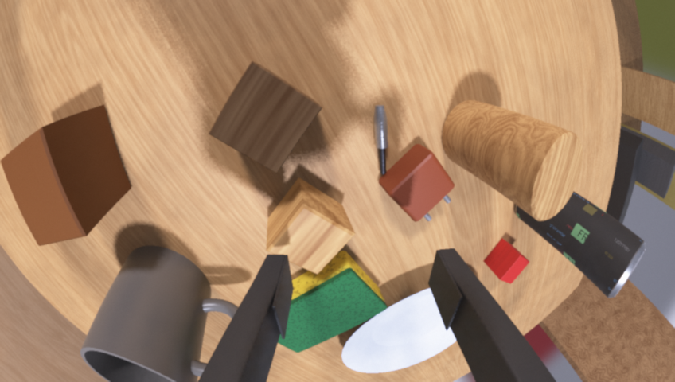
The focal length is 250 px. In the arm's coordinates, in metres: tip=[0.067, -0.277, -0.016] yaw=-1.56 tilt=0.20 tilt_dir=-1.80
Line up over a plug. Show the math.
Plug: at (417, 182)
Where the gripper would land: (346, 230)
Gap right in the picture ≈ 0.046 m
Gap up in the picture ≈ 0.018 m
Picture right, in the arm's axes = (cos(yaw), sin(yaw)) = (cos(-1.56), sin(-1.56)) = (0.011, -1.000)
Picture up, in the arm's axes = (-sin(yaw), cos(yaw)) = (1.000, 0.011)
Move = gap right × picture right + gap up × picture up = 0.046 × (0.011, -1.000) + 0.018 × (1.000, 0.011) = (0.019, -0.046) m
New position = tip + move = (0.067, -0.277) + (0.019, -0.046) = (0.086, -0.323) m
Distance to move = √(0.019² + (-0.046)²) = 0.050 m
Lined up already (within 0.02 m)? 0.050 ≥ 0.02, so no
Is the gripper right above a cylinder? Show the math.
Cylinder: at (515, 155)
Where the gripper would land: (346, 230)
Gap right in the picture ≈ 0.075 m
Gap up in the picture ≈ 0.048 m
Picture right, in the arm's axes = (cos(yaw), sin(yaw)) = (cos(-1.56), sin(-1.56)) = (0.011, -1.000)
Picture up, in the arm's axes = (-sin(yaw), cos(yaw)) = (1.000, 0.011)
Move = gap right × picture right + gap up × picture up = 0.075 × (0.011, -1.000) + 0.048 × (1.000, 0.011) = (0.049, -0.074) m
New position = tip + move = (0.067, -0.277) + (0.049, -0.074) = (0.116, -0.351) m
Distance to move = √(0.049² + (-0.074)²) = 0.089 m
Lined up (within 0.02 m)? 0.089 ≥ 0.02, so no
